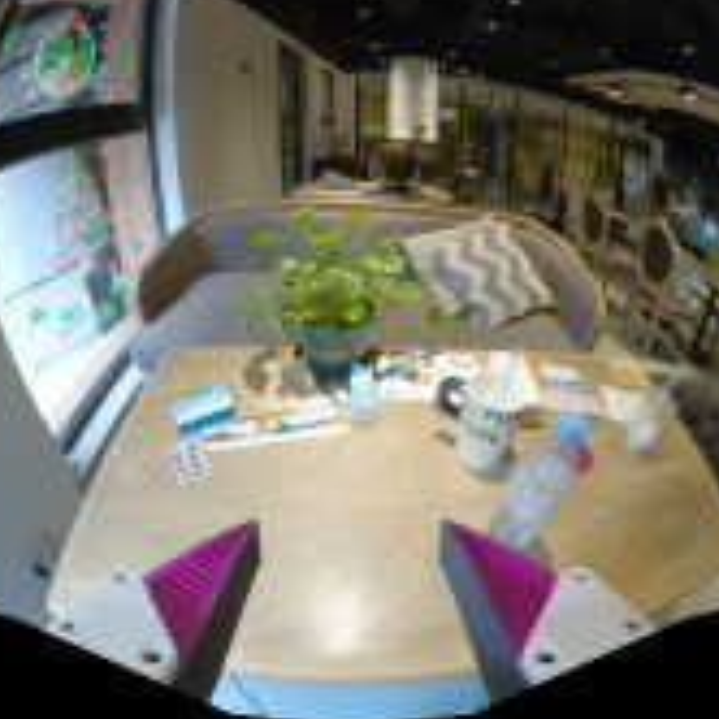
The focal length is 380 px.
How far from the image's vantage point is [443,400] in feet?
2.104

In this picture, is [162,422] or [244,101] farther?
[244,101]

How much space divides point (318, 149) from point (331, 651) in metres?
5.503

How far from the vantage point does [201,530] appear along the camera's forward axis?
43.5cm

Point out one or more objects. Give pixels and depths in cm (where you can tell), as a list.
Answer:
- potted green plant (331, 301): 61.4 cm
- small box (201, 409): 59.6 cm
- light wooden table (322, 530): 45.1 cm
- white cup (491, 430): 48.5 cm
- clear plastic water bottle (543, 482)
- grey sofa (210, 309): 133.6 cm

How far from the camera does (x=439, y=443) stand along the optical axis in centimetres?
58.5

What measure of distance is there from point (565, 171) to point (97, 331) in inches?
264.17

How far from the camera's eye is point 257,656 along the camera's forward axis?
302 millimetres

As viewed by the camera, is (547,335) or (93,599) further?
(547,335)

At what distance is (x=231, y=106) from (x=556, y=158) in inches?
215.77

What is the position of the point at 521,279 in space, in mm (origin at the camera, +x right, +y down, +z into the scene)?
(642, -325, 1383)

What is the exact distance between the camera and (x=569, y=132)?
15.468ft

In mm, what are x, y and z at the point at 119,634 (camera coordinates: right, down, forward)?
(-57, 64, 56)

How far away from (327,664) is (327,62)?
6.095 metres

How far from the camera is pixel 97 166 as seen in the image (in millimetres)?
1082

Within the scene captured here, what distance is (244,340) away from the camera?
1177 millimetres

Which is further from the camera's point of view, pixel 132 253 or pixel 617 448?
pixel 132 253

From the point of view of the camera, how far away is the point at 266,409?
0.628 metres
